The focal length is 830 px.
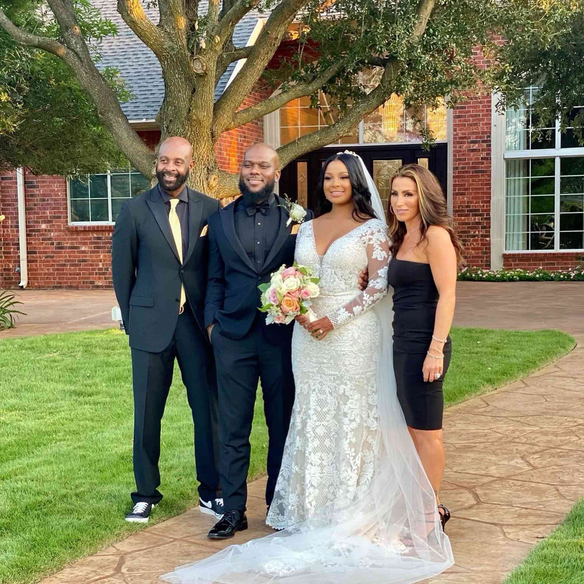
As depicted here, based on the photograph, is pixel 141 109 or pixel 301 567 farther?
pixel 141 109

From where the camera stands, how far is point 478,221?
731 inches

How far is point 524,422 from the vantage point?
22.2 ft

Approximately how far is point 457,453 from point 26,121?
8425 mm

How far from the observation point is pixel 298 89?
983 centimetres

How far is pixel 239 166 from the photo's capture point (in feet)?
60.6

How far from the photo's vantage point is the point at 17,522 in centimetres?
464

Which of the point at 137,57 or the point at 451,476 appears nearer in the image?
the point at 451,476

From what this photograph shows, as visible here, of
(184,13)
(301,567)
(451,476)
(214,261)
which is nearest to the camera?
(301,567)

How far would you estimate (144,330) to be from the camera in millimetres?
4617

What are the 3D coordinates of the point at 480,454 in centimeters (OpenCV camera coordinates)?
(133, 115, 591)

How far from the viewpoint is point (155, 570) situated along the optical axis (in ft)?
13.2

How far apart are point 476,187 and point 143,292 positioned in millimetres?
14932

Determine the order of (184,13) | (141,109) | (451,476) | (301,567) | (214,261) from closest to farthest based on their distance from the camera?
(301,567) < (214,261) < (451,476) < (184,13) < (141,109)

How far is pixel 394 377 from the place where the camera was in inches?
169

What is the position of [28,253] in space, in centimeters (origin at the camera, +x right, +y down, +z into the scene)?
(-615, -89, 1944)

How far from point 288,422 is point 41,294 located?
14711 millimetres

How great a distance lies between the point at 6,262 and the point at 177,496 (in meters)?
15.8

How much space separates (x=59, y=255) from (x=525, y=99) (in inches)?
426

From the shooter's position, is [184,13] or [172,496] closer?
[172,496]

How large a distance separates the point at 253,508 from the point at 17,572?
1439 millimetres

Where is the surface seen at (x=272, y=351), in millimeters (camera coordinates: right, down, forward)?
(-106, 319, 4473)

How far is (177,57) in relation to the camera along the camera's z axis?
8.91 m
